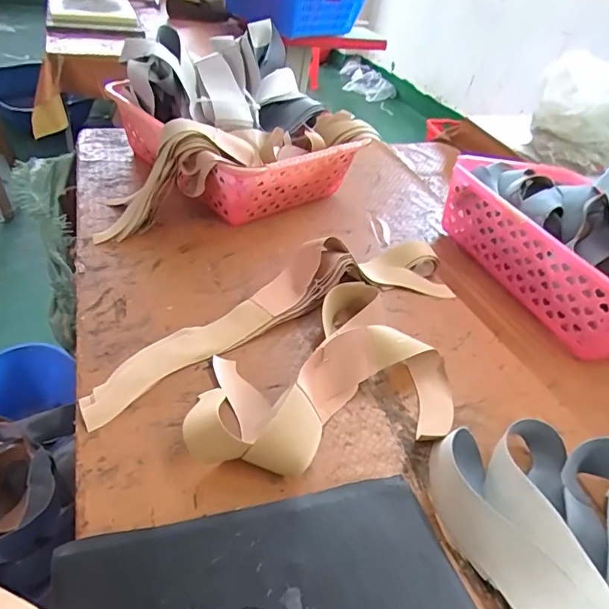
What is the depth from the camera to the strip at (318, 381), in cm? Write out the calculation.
Opposite edges: (182, 430), (443, 360)
Actual span across the view ~ 30.0 cm
Apparent span = sqrt((443 - 182)**2 + (430 - 360)**2) = 270 px
Focal length ~ 490 px
Depth = focal length * actual span / apparent span = 490 * 30.0 / 270 = 54.4 cm
